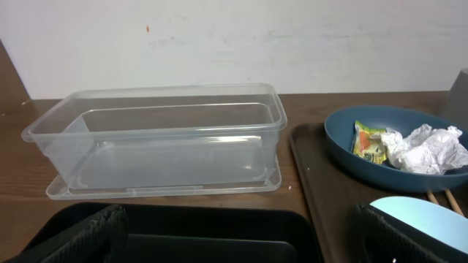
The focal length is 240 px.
The distance separating the big dark blue bowl at (404,120) from the fingertips is forty-three centimetres.
The distance separating the shallow black rectangular tray at (179,234) from the fingertips is twenty centimetres.
